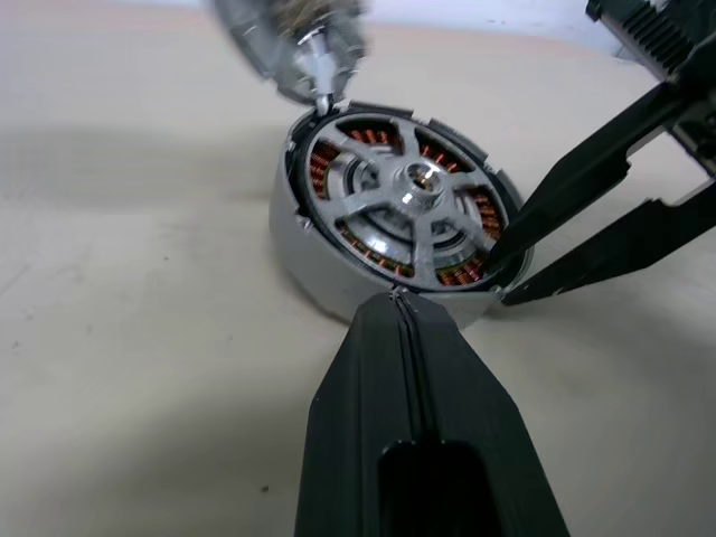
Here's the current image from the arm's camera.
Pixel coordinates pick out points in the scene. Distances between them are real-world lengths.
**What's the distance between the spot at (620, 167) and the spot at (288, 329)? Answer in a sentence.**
From the spot at (620, 167) to the spot at (288, 329) it is 11.3 centimeters.

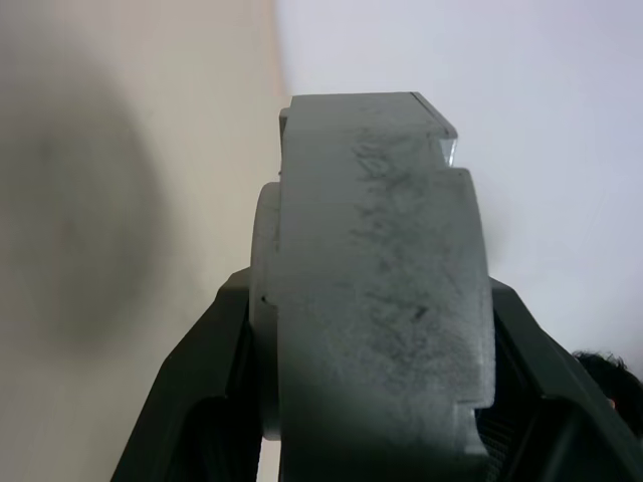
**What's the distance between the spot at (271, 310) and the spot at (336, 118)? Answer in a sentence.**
From the spot at (271, 310) to the spot at (336, 118) it is 3.9 centimeters.

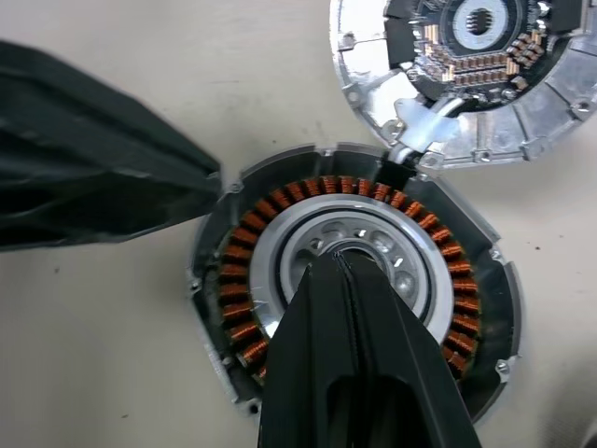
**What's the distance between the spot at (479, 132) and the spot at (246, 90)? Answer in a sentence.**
From the spot at (479, 132) to the spot at (246, 90) it is 10.6 centimeters.

